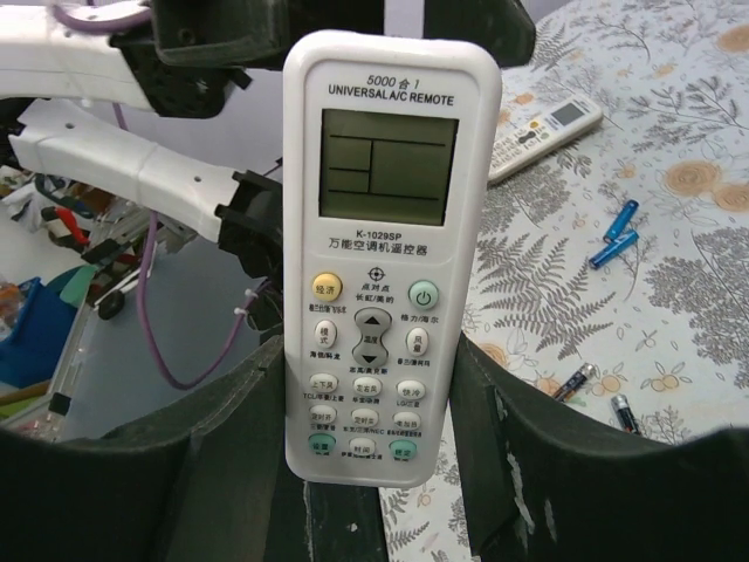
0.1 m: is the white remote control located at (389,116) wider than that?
no
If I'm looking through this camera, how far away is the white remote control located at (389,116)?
around 0.102 m
